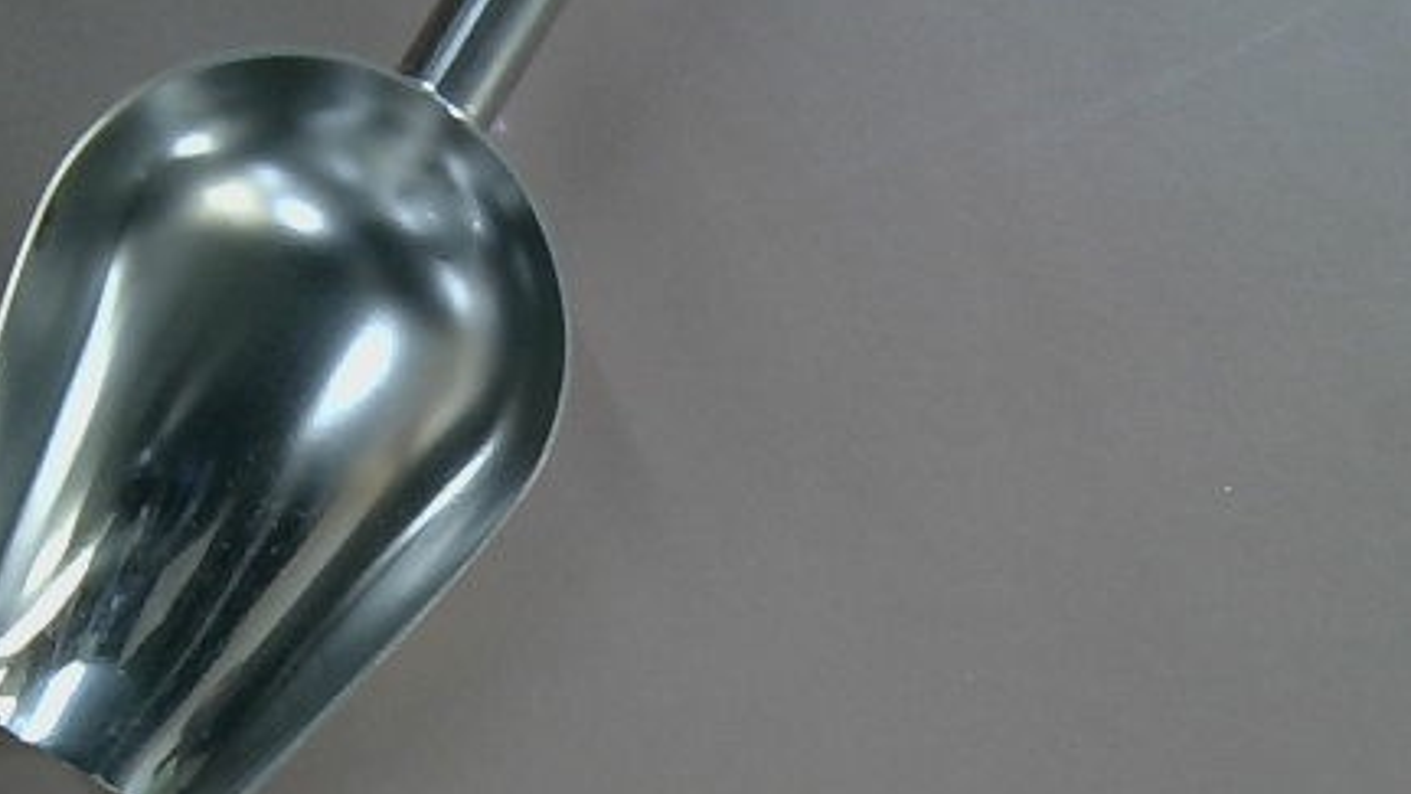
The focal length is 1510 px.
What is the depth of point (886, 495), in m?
0.320
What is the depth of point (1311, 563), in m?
0.333
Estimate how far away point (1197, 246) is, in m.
0.326
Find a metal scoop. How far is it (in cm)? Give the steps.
Location: (236, 544)
Edges: (50, 186), (564, 357)
Span in the image = √((564 - 50)² + (357 - 186)²) = 542 px
Real span ≈ 9.3 cm
Distance from the camera = focal length × real span / span in the image = 1510 × 9.3 / 542 = 25.9 cm
